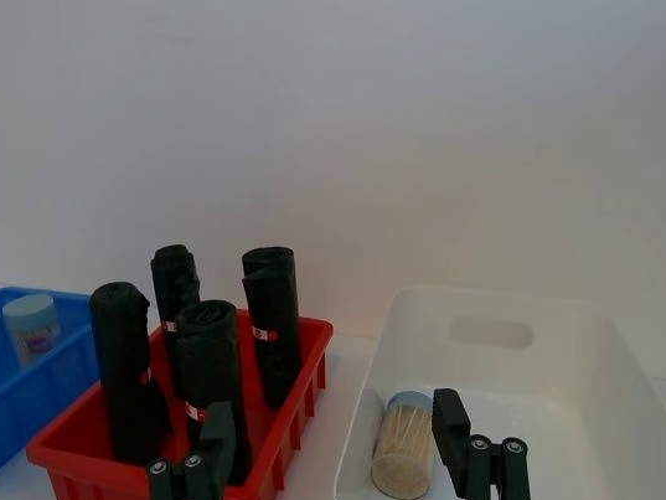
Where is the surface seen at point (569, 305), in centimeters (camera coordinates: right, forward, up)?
(22.0, 45.5, -5.2)

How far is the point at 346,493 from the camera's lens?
11.94 inches

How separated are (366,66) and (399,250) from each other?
0.669ft

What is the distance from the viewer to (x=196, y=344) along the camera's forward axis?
1.051 ft

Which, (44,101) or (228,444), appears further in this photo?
(44,101)

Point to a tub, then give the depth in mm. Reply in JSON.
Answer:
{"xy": [32, 328], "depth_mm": 508}

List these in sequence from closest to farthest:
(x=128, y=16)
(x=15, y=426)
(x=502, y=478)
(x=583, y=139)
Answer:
(x=502, y=478) → (x=15, y=426) → (x=583, y=139) → (x=128, y=16)

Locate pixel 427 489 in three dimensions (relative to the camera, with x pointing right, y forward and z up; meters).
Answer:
(0.075, 0.385, -0.191)

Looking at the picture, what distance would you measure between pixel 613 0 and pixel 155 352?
0.53 meters

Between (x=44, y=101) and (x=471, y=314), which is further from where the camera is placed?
(x=44, y=101)

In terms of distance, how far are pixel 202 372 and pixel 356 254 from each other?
29.3cm

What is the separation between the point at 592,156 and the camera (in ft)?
1.58

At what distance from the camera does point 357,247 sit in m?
0.58

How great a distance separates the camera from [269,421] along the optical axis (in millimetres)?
463

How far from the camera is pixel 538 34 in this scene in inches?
17.97

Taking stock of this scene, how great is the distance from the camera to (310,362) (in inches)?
17.66

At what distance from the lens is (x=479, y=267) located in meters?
0.55

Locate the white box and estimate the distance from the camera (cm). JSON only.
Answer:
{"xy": [621, 371], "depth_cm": 38.4}
